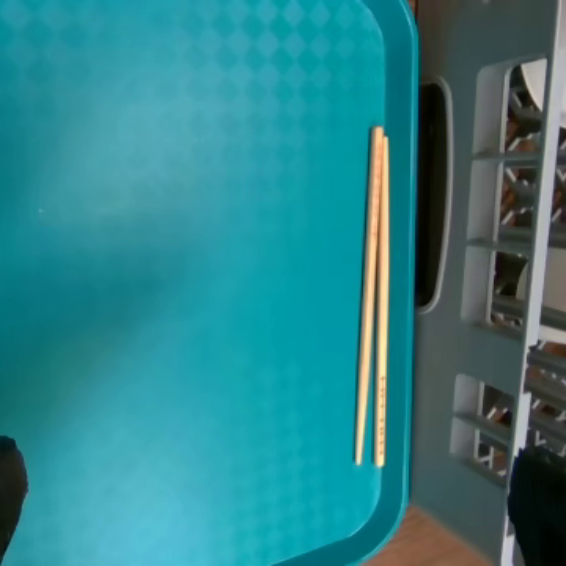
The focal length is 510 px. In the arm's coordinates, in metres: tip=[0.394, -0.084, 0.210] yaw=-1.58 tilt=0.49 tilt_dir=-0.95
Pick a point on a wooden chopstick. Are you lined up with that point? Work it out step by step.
Wooden chopstick: at (378, 131)
Spot straight below the gripper: (116, 282)
Error right in the picture ≈ 0.169 m
Error up in the picture ≈ 0.092 m
Picture right, in the arm's axes = (cos(yaw), sin(yaw)) = (cos(-1.58), sin(-1.58)) = (-0.009, -1.000)
Picture up, in the arm's axes = (-sin(yaw), cos(yaw)) = (1.000, -0.009)
Move = error right * picture right + error up * picture up = 0.169 * (-0.009, -1.000) + 0.092 * (1.000, -0.009) = (0.090, -0.170) m
Goal = tip + move = (0.394, -0.084) + (0.090, -0.170) = (0.484, -0.254) m
Length of the move = sqrt(0.090^2 + (-0.170)^2) = 0.192 m
Lined up (within 0.02 m)? 0.192 >= 0.02, so no
